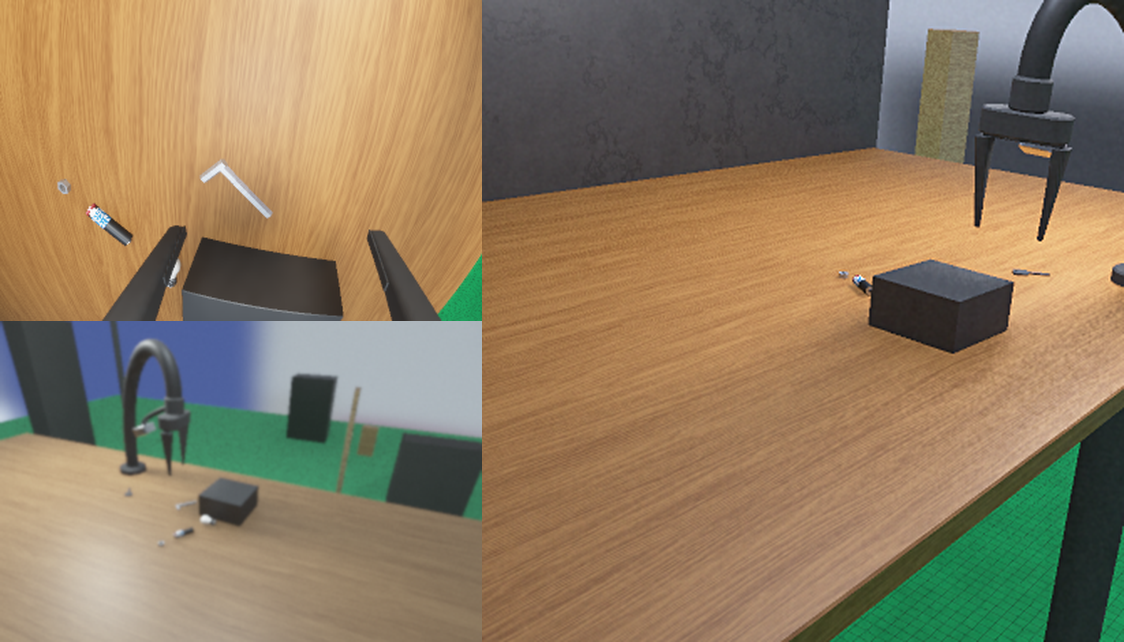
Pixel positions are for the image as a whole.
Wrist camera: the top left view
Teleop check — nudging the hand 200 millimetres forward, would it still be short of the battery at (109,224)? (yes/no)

No.

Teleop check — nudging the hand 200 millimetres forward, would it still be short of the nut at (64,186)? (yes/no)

No.

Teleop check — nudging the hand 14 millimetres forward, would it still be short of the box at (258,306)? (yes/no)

Yes.

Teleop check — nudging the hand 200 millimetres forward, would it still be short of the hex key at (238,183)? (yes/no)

No.

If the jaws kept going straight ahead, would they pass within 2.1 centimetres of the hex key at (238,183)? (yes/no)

No.

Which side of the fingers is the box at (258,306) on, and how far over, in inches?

Estimate: 0.5 inches to the left.

